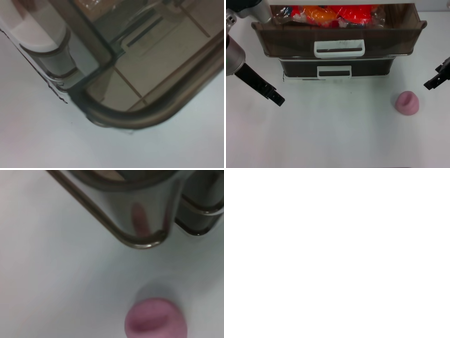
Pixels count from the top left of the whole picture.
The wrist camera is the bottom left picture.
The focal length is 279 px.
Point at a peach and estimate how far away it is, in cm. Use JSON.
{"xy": [155, 322], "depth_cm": 29.6}
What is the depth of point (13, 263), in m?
0.36
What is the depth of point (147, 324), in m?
0.30
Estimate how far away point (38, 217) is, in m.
0.36
